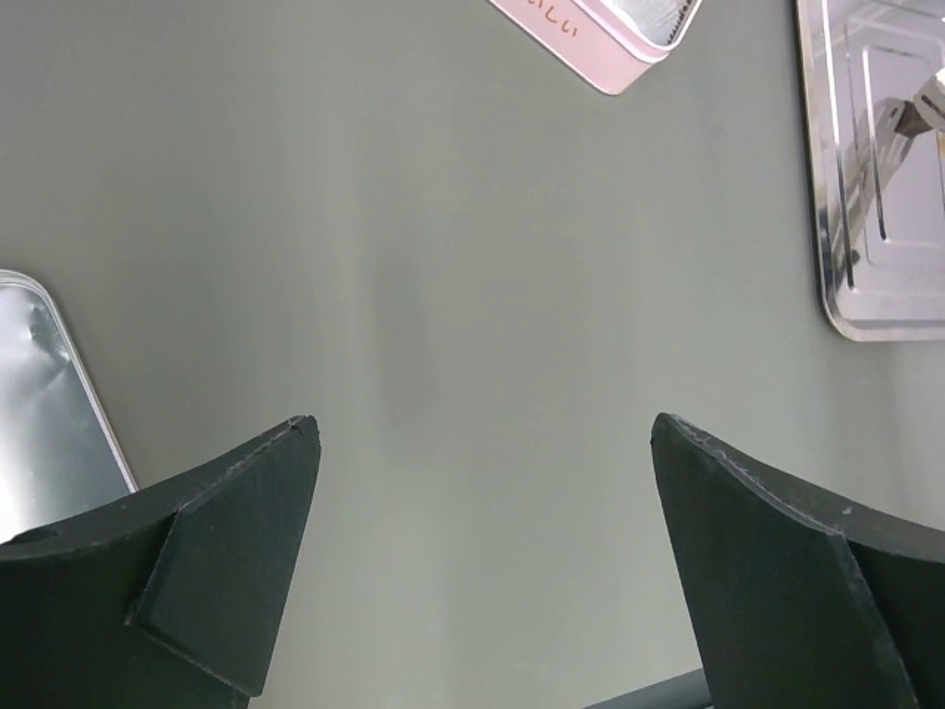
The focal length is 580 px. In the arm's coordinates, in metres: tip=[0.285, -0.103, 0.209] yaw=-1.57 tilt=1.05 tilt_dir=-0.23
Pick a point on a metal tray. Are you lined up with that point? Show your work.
Metal tray: at (64, 466)
Spot straight below the gripper: (368, 432)
Offset right in the picture ≈ -0.145 m
Offset up in the picture ≈ -0.015 m
Picture right, in the arm's axes = (cos(yaw), sin(yaw)) = (cos(-1.57), sin(-1.57)) = (0.001, -1.000)
Picture up, in the arm's axes = (-sin(yaw), cos(yaw)) = (1.000, 0.001)
Move = offset right × picture right + offset up × picture up = -0.145 × (0.001, -1.000) + (-0.015) × (1.000, 0.001) = (-0.015, 0.145) m
Target = tip + move = (0.285, -0.103) + (-0.015, 0.145) = (0.270, 0.042) m
Distance to move = √((-0.015)² + 0.145²) = 0.146 m
Lined up (within 0.02 m)? 0.146 ≥ 0.02, so no
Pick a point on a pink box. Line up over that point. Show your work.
Pink box: at (601, 45)
Spot straight below the gripper: (368, 432)
Offset right in the picture ≈ 0.136 m
Offset up in the picture ≈ 0.245 m
Picture right, in the arm's axes = (cos(yaw), sin(yaw)) = (cos(-1.57), sin(-1.57)) = (0.001, -1.000)
Picture up, in the arm's axes = (-sin(yaw), cos(yaw)) = (1.000, 0.001)
Move = offset right × picture right + offset up × picture up = 0.136 × (0.001, -1.000) + 0.245 × (1.000, 0.001) = (0.245, -0.136) m
Target = tip + move = (0.285, -0.103) + (0.245, -0.136) = (0.530, -0.239) m
Distance to move = √(0.245² + (-0.136)²) = 0.280 m
Already lined up (within 0.02 m)? 0.280 ≥ 0.02, so no
